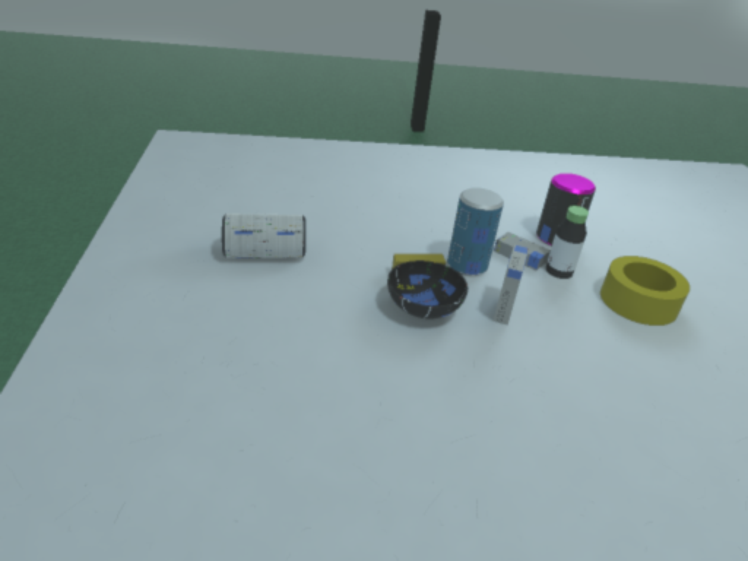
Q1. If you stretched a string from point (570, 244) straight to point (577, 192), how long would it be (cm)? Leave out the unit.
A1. 10.7

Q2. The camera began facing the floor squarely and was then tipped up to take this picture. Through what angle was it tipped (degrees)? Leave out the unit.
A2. 56

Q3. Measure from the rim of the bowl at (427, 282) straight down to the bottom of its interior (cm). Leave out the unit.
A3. 4.2

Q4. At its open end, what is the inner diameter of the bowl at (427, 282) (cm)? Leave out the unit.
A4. 10.6

